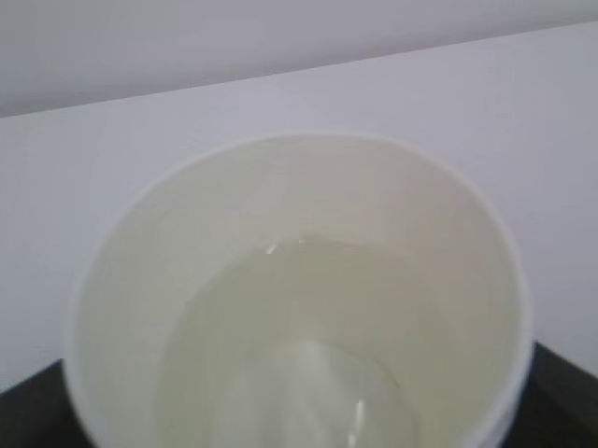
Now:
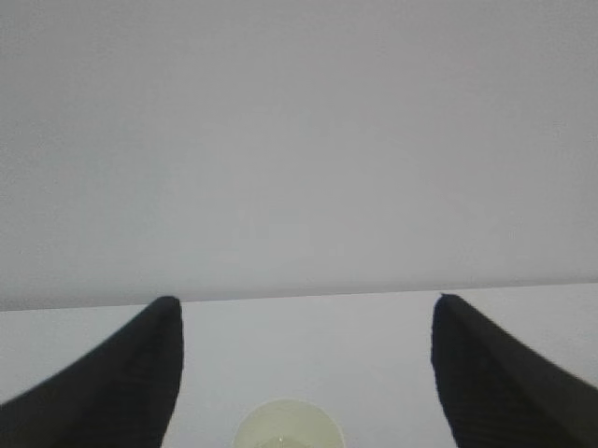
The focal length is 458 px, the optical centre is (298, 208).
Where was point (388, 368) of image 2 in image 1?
[483, 123]
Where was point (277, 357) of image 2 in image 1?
[287, 134]
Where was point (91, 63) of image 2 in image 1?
out of view
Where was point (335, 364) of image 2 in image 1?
[389, 131]
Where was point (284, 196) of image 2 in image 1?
out of view
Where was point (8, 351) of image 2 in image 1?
out of view
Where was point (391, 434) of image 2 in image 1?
[522, 214]
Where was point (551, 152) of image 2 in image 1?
out of view
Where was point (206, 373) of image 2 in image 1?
[161, 172]
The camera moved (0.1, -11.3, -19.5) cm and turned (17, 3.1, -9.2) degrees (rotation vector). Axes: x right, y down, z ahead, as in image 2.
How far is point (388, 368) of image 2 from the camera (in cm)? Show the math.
Match in image 1: (483, 123)
Lens distortion: small
Without the rotation = (483, 123) rotated by (-17, -3.1, 9.2) degrees = (455, 288)
Shift in y = 288 - 368 = -80 px
Pixels from centre = 288 - 208 = 80 px
Depth = (focal length * move down - pixels from centre * move ahead) / shift = (458 * (-11.3) - 80 * (-19.5)) / (-80) = (-5175.4 - (-1560)) / (-80) = -3615.4 / (-80) = 45.2 cm
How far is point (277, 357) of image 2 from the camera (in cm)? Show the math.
Match in image 1: (287, 134)
Lens distortion: small
Without the rotation = (287, 134) rotated by (-17, -3.1, 9.2) degrees = (263, 268)
Shift in y = 268 - 357 = -89 px
Pixels from centre = 268 - 208 = 60 px
Depth = (focal length * move down - pixels from centre * move ahead) / shift = (458 * (-11.3) - 60 * (-19.5)) / (-89) = (-5175.4 - (-1170)) / (-89) = -4005.4 / (-89) = 45.0 cm
